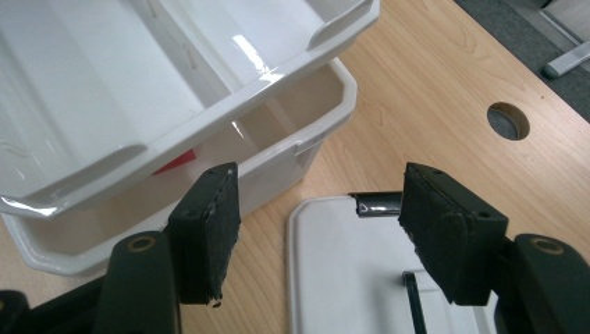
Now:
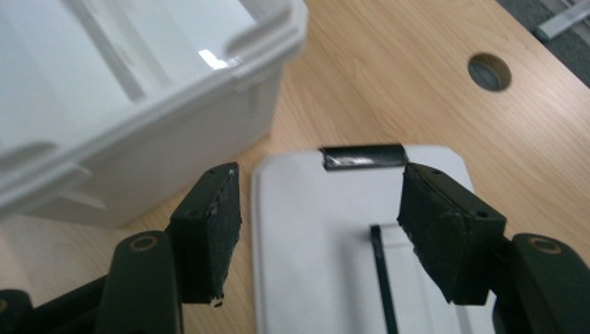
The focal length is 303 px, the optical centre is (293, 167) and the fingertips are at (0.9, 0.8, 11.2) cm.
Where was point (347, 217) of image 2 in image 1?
[379, 262]
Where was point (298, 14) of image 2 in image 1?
[349, 92]
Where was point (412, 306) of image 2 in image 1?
out of view
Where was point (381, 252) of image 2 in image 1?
[417, 297]
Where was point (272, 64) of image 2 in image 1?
[324, 135]
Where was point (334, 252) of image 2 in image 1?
[367, 296]
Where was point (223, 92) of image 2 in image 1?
[285, 157]
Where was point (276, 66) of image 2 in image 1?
[326, 135]
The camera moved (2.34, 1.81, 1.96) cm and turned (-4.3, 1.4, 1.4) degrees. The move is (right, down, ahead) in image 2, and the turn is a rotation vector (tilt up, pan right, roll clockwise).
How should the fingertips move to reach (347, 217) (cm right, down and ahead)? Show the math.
In image 1: (379, 262)
Lens distortion: small
Corrected for the turn = (379, 262) rotated by (4.3, -1.4, -1.4) degrees = (371, 235)
Disparity in x = 371 - 347 = 24 px
Pixels from centre = 371 - 293 = 78 px
Depth = (focal length * move right - pixels from centre * move ahead) / disparity = (303 * 2.34 - 78 * 1.96) / 24 = (709.02 - 152.88) / 24 = 556.14 / 24 = 23.2 cm
Right of the camera = (x - centre x) * depth / focal length = (347 - 293) * 23.2 / 303 = 4.1 cm
Down from the camera = (y - centre y) * depth / focal length = (217 - 167) * 23.2 / 303 = 3.8 cm
Offset = (right, down, depth) - fingertips = (4.1, 3.8, 23.2) - (0.9, 0.8, 11.2) = (3.2, 3.0, 12.0) cm
If I closed now, would that point be between the fingertips? no
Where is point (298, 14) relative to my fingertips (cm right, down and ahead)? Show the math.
In image 1: (349, 92)
Lens distortion: small
Corrected for the turn = (349, 92) rotated by (4.3, -1.4, -1.4) degrees = (340, 66)
Disparity in y = 66 - 14 = 52 px
Pixels from centre = 66 - 167 = -101 px
Depth = (focal length * move down - pixels from centre * move ahead) / disparity = (303 * 1.81 - (-101) * 1.96) / 52 = (548.43 - (-197.96)) / 52 = 746.39 / 52 = 14.4 cm
Right of the camera = (x - centre x) * depth / focal length = (298 - 293) * 14.4 / 303 = 0.2 cm
Down from the camera = (y - centre y) * depth / focal length = (14 - 167) * 14.4 / 303 = -7.3 cm
Offset = (right, down, depth) - fingertips = (0.2, -7.3, 14.4) - (0.9, 0.8, 11.2) = (-0.7, -8.1, 3.2) cm
If I closed now, would that point be between the fingertips? no
